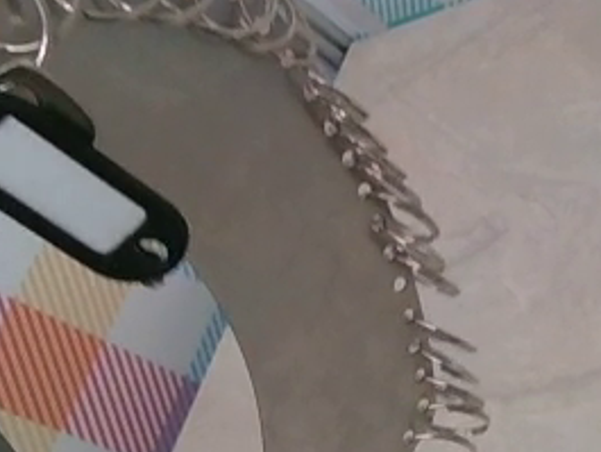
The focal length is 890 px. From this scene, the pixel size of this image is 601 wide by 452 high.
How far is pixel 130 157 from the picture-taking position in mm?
190

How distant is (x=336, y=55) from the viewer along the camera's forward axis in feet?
3.149

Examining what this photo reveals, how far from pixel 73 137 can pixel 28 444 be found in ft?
2.256

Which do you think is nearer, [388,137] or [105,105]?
[105,105]

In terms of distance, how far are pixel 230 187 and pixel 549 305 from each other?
0.354 metres

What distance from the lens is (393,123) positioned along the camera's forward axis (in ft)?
2.529

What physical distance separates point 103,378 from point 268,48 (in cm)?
68.4

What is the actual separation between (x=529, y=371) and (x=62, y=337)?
0.463m

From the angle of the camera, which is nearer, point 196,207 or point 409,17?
point 196,207

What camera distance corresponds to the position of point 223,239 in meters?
0.206

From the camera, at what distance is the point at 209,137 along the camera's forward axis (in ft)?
0.643

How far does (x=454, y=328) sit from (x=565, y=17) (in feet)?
0.828

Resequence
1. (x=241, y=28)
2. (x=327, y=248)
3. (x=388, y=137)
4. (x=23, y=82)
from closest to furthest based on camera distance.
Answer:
(x=23, y=82) < (x=241, y=28) < (x=327, y=248) < (x=388, y=137)

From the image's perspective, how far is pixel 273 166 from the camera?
0.206 m

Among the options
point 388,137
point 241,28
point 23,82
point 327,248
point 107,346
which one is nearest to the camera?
point 23,82

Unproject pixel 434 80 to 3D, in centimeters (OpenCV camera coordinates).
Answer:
(11.5, -12.3, 75.3)

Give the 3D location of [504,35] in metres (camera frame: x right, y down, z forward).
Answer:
(0.163, -0.152, 0.699)

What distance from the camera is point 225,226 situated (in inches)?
8.09

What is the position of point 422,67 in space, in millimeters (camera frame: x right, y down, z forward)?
(108, -139, 779)

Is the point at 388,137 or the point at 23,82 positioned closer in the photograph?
the point at 23,82

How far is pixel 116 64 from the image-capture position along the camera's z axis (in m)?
0.181

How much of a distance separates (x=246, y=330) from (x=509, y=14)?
1.848 feet

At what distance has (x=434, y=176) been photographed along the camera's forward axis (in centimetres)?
68.0
